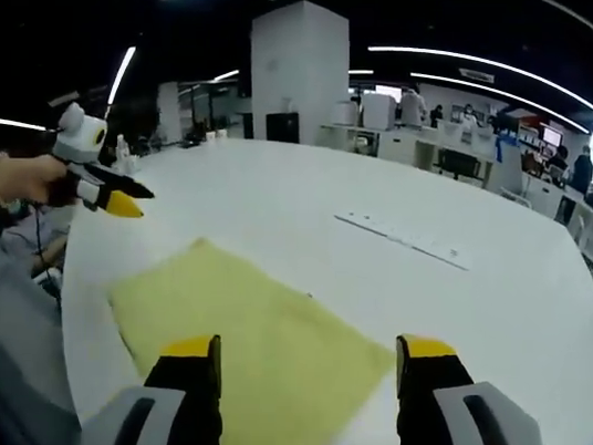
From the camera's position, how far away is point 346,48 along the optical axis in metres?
2.818

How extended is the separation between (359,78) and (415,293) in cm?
631.1

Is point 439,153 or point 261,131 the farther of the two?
point 261,131

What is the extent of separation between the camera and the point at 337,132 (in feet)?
10.078

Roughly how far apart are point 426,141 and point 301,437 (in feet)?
7.566

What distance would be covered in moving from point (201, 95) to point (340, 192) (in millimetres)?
5583

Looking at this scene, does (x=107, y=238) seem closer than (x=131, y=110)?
Yes

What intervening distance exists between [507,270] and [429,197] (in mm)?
340

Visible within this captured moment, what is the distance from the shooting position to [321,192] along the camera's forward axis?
62.8 centimetres

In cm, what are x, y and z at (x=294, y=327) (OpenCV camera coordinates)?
(-0.3, 11.8, 24.7)

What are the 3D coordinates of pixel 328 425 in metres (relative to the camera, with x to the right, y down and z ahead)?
(0.025, 0.176, 0.146)

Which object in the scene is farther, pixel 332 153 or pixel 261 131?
pixel 261 131

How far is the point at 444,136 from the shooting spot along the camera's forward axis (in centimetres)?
180.2

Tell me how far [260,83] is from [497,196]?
326.2 centimetres

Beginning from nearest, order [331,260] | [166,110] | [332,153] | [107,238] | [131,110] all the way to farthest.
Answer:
[331,260] → [107,238] → [332,153] → [131,110] → [166,110]

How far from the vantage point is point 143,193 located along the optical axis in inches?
11.82

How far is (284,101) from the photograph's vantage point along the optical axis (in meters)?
2.818

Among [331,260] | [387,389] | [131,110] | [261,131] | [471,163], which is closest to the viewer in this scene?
[387,389]

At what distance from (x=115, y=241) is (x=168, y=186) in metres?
0.361

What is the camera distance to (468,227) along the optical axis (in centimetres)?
44.7

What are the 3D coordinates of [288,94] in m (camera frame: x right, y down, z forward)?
(-0.126, -1.682, 2.758)

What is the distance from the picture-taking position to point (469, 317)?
23.5 centimetres

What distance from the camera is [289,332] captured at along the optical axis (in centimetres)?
24.1
